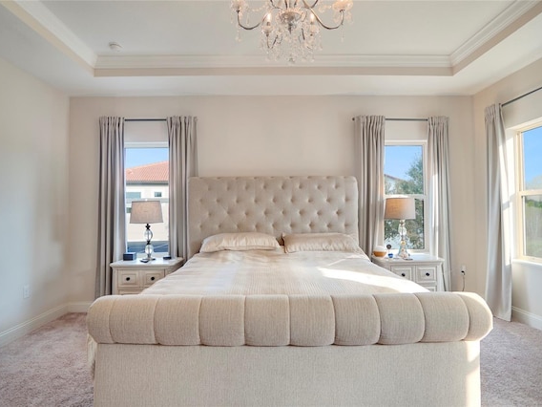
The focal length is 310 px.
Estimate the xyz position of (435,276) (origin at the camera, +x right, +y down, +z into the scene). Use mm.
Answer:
(1822, 807, 3392)

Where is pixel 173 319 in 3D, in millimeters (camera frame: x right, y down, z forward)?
(-414, 491, 1321)

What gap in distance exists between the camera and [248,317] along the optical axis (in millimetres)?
1320

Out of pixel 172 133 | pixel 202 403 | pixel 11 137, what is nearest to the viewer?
pixel 202 403

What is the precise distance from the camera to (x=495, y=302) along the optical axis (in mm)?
3373

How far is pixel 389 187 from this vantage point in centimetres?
399

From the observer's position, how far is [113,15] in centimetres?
265

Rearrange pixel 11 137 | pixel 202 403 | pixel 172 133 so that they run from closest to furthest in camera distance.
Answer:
pixel 202 403
pixel 11 137
pixel 172 133

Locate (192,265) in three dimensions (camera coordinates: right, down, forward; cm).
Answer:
(-69, 54, 274)

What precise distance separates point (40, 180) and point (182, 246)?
5.53 ft

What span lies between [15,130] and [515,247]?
212 inches

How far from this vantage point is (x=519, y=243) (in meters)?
3.38

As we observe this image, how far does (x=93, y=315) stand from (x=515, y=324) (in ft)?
12.6

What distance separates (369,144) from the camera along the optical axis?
12.4ft

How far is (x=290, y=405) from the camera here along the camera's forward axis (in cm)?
133

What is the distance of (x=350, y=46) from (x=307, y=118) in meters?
0.99

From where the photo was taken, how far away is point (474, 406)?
1380mm

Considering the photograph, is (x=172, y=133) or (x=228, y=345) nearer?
(x=228, y=345)

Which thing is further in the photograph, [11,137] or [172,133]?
[172,133]

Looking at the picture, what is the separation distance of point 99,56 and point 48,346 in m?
2.90

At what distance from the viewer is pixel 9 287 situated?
9.88ft

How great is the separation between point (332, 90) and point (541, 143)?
227cm
